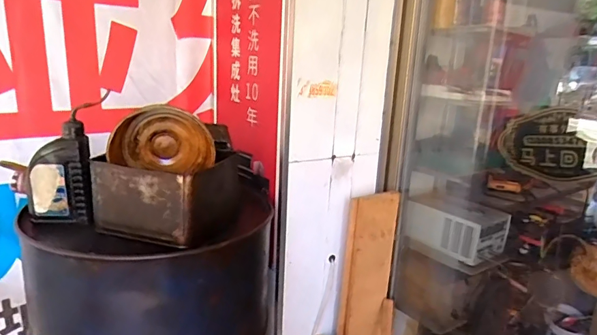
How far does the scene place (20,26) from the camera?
1087 mm

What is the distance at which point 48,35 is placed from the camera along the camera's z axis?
1.128 meters

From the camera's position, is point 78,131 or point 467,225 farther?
point 467,225

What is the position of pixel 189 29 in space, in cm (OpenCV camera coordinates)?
(-34.7, -43.8, 134.1)

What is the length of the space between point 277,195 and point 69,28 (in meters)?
0.732

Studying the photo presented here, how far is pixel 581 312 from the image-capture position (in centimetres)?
226.0

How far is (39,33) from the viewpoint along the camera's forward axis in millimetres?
1112

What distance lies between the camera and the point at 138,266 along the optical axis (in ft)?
2.532

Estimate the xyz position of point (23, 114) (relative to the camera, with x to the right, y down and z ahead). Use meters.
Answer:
(-0.737, -0.142, 1.133)

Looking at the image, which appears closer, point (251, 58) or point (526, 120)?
point (526, 120)

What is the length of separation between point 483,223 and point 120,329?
42.91 inches

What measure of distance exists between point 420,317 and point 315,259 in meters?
0.538

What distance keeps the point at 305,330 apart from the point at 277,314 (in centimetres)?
12.4

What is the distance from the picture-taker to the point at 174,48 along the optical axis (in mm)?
1316

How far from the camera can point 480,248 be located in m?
1.376

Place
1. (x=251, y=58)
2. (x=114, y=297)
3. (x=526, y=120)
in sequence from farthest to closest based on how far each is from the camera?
(x=251, y=58), (x=526, y=120), (x=114, y=297)

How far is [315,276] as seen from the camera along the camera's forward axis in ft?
4.139

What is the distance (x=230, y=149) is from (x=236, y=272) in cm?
29.1

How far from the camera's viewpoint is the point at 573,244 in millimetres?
2201

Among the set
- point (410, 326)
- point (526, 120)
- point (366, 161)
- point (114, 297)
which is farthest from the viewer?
point (410, 326)

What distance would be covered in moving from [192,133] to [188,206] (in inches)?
9.11

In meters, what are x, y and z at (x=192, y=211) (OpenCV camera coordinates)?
(-0.202, 0.084, 0.806)

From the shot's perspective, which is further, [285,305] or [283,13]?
[285,305]
